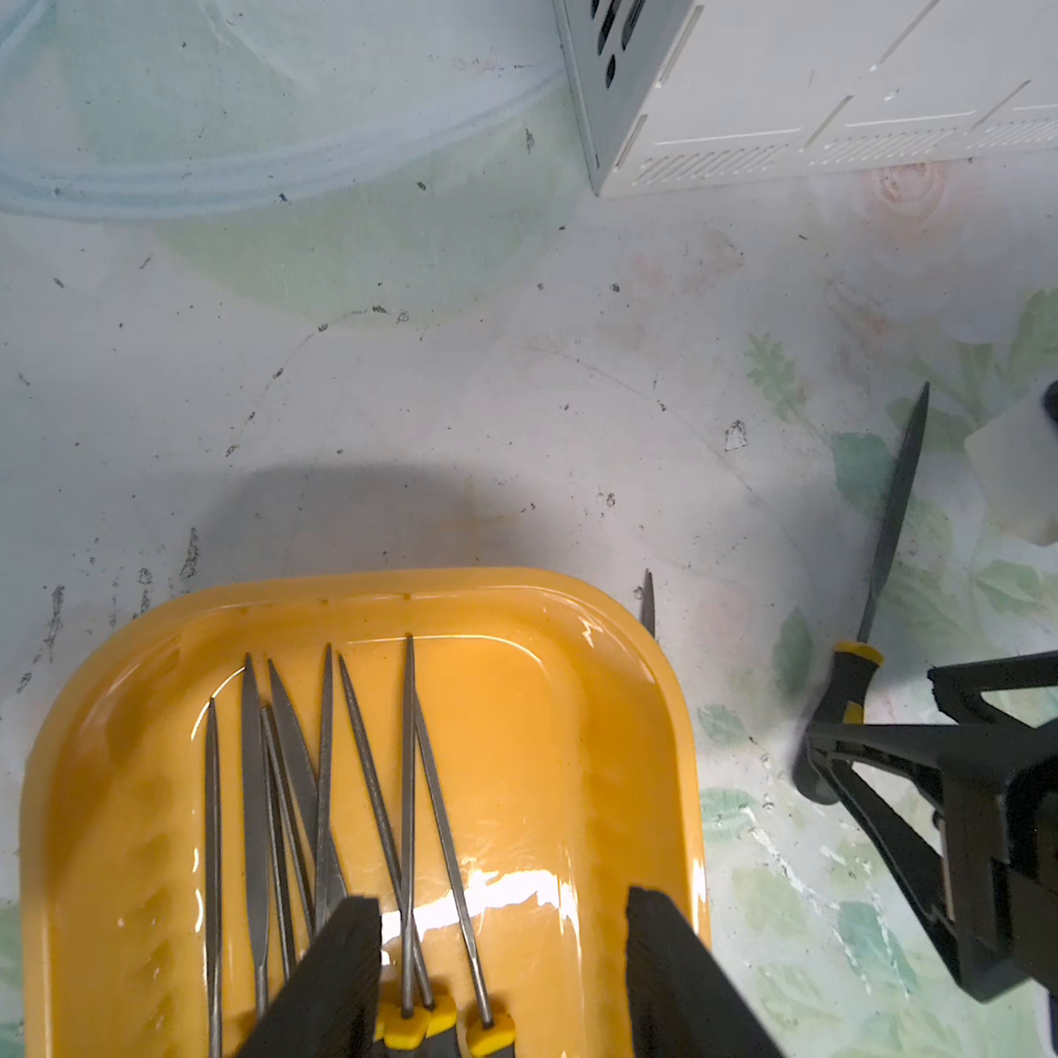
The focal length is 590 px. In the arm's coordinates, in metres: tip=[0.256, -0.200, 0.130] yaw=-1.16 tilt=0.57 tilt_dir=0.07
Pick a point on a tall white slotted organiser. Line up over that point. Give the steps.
Tall white slotted organiser: pixel (718, 90)
Where the gripper would land: (433, 741)
Gap right in the image ≈ 0.090 m
Gap up in the image ≈ 0.203 m
Image right, in the arm's axes = (cos(yaw), sin(yaw)) = (cos(-1.16), sin(-1.16)) = (0.399, -0.917)
Image up, in the arm's axes = (-sin(yaw), cos(yaw)) = (0.917, 0.399)
Move = gap right × image right + gap up × image up = 0.090 × (0.399, -0.917) + 0.203 × (0.917, 0.399) = (0.222, -0.002) m
Target = tip + move = (0.256, -0.200) + (0.222, -0.002) = (0.478, -0.202) m
Distance to move = √(0.222² + (-0.002)²) = 0.222 m
Lined up already (within 0.02 m)? 0.222 ≥ 0.02, so no
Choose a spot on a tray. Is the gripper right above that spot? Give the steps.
Tray: pixel (553, 703)
Where the gripper would land: (433, 741)
Gap right in the image ≈ 0.044 m
Gap up in the image ≈ 0.011 m
Image right, in the arm's axes = (cos(yaw), sin(yaw)) = (cos(-1.16), sin(-1.16)) = (0.399, -0.917)
Image up, in the arm's axes = (-sin(yaw), cos(yaw)) = (0.917, 0.399)
Move = gap right × image right + gap up × image up = 0.044 × (0.399, -0.917) + 0.011 × (0.917, 0.399) = (0.028, -0.036) m
Target = tip + move = (0.256, -0.200) + (0.028, -0.036) = (0.284, -0.236) m
Distance to move = √(0.028² + (-0.036)²) = 0.046 m
Lined up (within 0.02 m)? 0.046 ≥ 0.02, so no
